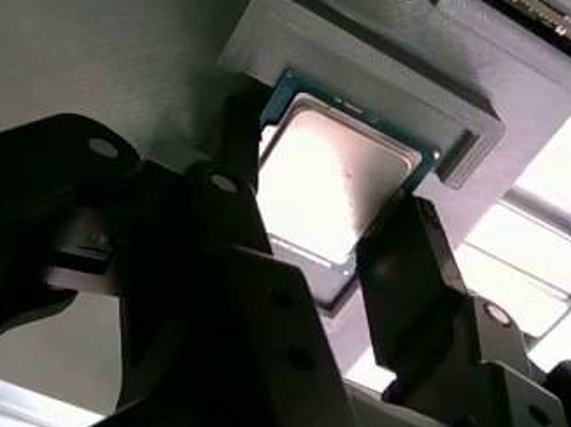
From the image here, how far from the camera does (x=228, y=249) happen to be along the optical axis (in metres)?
0.10

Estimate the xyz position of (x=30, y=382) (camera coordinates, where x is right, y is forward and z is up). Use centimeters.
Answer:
(-7.3, 19.6, -4.9)

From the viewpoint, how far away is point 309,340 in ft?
0.28

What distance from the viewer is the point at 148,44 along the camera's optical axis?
14.3cm

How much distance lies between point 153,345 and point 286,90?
6.1cm

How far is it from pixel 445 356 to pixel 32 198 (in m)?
0.07

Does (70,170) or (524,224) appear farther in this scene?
(524,224)

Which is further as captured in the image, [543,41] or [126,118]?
[126,118]

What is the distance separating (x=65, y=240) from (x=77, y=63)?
0.179 feet

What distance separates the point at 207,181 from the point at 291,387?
0.05 metres

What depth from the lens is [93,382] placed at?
7.75 inches

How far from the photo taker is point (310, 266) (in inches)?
6.37

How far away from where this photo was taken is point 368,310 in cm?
15.0

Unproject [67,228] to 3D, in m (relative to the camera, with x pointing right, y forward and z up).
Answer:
(-0.033, 0.104, -0.002)

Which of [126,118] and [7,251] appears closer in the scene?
[7,251]

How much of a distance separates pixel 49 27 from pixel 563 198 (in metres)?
0.13

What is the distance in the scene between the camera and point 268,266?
0.10 metres

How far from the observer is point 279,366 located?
78 mm

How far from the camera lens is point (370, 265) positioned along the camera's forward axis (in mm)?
154

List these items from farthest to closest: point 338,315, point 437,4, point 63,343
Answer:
point 63,343, point 338,315, point 437,4

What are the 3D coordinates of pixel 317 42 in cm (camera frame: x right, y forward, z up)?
(0.6, 13.3, 3.2)

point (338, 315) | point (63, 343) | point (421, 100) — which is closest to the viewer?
point (421, 100)

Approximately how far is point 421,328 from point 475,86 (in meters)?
0.05
